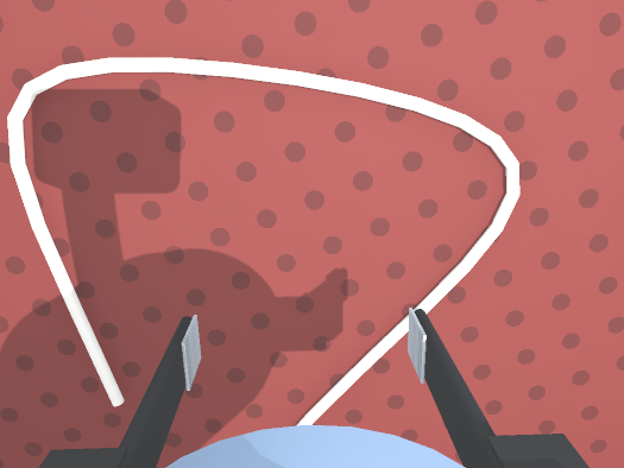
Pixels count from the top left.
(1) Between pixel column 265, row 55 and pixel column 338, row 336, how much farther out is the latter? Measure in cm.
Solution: About 3.8 cm.
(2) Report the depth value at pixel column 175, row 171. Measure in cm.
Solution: About 19.9 cm.
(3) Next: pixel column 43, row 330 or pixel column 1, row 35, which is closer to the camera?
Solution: Pixel column 1, row 35.
